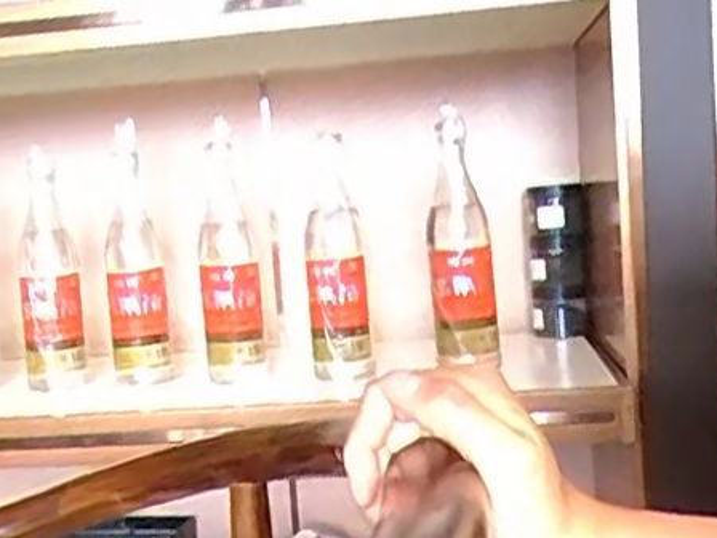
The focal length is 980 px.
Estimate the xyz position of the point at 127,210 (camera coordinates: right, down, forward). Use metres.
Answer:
(-0.264, -0.067, 1.115)

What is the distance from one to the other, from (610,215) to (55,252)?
0.65 meters

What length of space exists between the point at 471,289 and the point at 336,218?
159 millimetres

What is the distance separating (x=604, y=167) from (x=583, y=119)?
69 mm

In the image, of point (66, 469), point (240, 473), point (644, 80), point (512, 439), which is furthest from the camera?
point (66, 469)

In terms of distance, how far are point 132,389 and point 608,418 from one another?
0.51 m

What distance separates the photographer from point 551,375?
1.16 m

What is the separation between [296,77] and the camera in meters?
1.35

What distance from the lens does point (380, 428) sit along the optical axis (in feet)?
1.25

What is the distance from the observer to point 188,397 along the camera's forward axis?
106.5cm

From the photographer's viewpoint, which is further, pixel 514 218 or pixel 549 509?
pixel 514 218

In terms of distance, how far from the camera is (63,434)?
3.199ft

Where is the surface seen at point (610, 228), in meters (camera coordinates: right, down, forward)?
(0.291, -0.047, 1.140)

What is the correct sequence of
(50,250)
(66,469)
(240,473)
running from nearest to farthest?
1. (240,473)
2. (66,469)
3. (50,250)

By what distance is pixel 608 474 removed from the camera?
1213mm

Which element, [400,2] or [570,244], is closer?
[400,2]

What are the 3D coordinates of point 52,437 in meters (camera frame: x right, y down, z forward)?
(-0.306, 0.168, 0.971)

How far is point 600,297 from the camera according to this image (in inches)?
46.21

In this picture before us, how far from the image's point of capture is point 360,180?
3.752ft

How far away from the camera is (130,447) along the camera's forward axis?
3.253ft

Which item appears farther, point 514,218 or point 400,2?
point 514,218

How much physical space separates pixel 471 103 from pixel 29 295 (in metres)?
0.53

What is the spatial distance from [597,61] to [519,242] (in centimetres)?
24.8
